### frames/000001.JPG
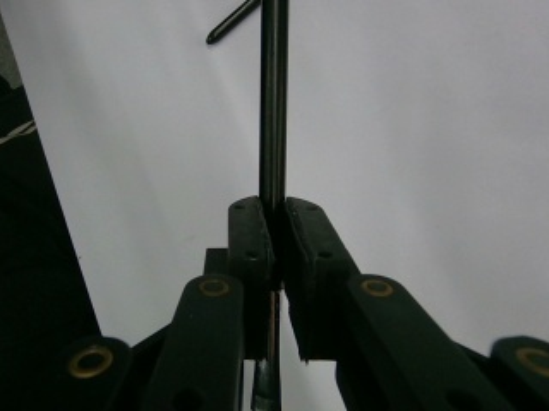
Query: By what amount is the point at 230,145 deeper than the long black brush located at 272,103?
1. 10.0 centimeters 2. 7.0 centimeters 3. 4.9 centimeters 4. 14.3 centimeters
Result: 4.
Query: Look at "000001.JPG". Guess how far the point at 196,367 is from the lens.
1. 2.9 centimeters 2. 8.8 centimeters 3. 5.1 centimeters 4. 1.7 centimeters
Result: 3.
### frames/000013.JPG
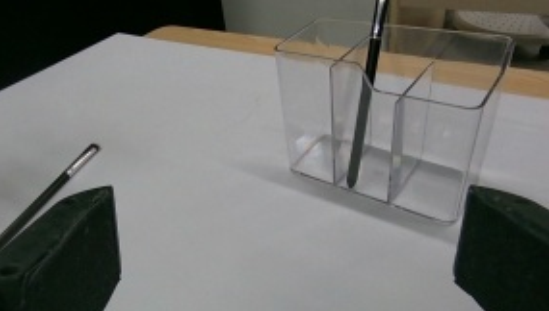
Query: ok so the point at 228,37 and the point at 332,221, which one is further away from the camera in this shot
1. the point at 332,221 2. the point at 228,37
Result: 2.
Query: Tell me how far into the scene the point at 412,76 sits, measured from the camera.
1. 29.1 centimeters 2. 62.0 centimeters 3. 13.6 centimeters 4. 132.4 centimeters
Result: 1.
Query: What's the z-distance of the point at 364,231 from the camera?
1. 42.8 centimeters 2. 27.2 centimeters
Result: 2.
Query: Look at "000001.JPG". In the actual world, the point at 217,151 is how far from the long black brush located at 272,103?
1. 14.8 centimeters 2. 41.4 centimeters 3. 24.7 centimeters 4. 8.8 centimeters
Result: 1.
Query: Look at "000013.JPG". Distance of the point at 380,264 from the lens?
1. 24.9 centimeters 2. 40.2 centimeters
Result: 1.
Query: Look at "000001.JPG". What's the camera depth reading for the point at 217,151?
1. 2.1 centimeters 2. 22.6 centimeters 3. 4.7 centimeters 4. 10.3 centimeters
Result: 2.
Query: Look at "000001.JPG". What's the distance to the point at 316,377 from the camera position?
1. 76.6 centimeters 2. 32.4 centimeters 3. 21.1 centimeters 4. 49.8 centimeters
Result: 3.
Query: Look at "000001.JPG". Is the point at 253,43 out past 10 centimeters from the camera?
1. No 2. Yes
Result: 2.
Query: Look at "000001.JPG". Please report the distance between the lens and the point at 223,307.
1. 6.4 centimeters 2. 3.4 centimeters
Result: 1.
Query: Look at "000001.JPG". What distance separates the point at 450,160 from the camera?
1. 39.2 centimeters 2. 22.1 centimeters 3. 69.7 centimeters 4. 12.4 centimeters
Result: 2.
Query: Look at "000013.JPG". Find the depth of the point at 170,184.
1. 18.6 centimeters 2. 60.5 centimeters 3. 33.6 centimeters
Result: 3.
